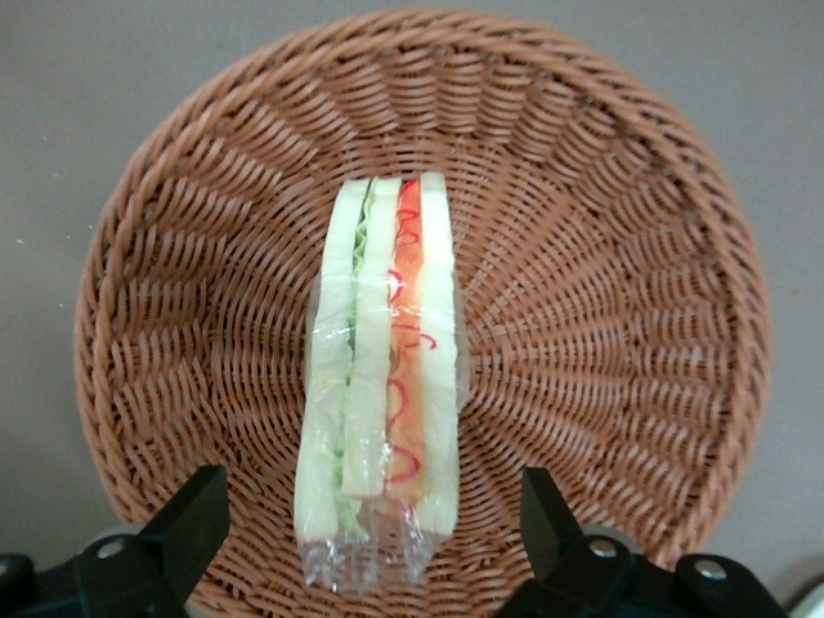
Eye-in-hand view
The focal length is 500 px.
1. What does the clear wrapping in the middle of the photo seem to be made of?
It seems to be made of thin, see-through plastic.
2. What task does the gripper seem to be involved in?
Picking up or placing food
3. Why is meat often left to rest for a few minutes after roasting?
Resting helps the meat keep its juices when it is cut.
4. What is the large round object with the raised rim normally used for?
Holding or carrying items
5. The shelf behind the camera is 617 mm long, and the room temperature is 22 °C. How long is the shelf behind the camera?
The shelf is 617 mm long.
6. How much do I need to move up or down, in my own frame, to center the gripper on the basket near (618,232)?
Up: 8 centimeters.
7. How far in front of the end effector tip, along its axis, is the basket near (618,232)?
9 centimeters.
